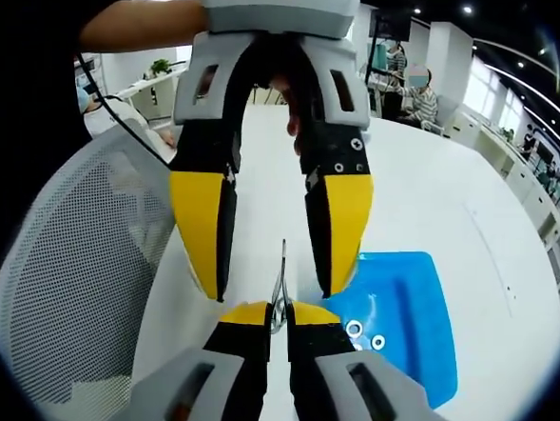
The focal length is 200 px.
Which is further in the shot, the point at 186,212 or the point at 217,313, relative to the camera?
the point at 217,313

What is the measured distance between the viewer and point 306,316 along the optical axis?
0.285 ft

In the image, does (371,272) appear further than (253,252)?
No

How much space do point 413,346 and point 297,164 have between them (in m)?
0.344

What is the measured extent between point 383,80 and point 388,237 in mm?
2062

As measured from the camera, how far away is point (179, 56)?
301.2 cm

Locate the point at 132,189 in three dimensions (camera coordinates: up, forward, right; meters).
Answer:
(0.029, 0.213, -0.195)

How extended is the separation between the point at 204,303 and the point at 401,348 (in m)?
0.218

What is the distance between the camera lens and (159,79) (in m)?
2.144

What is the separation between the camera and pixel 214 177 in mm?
71

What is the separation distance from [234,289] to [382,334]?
0.552ft

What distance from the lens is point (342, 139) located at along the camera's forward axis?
7.7 centimetres

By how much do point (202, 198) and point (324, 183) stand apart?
0.151 ft

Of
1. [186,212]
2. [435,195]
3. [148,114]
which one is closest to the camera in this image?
[186,212]

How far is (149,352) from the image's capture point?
0.136 meters

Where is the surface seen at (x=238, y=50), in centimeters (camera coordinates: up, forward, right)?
(7.8, 7.3, -2.0)

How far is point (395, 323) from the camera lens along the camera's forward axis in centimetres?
16.8

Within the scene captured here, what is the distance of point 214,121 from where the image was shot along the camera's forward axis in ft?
0.234

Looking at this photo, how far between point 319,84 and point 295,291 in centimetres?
19.1

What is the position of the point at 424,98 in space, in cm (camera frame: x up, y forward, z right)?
(109.8, 135.4, 140.4)

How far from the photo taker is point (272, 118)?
0.546 metres

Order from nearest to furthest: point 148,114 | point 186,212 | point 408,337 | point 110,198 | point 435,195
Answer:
point 186,212 < point 408,337 < point 110,198 < point 435,195 < point 148,114

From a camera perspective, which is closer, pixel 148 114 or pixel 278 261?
pixel 278 261
